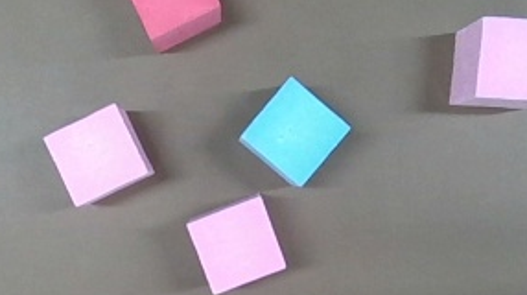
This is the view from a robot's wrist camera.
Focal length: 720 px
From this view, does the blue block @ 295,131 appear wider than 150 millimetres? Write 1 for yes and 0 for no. 0
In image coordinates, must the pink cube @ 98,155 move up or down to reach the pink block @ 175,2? Up.
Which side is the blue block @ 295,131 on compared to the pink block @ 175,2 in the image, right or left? Right.
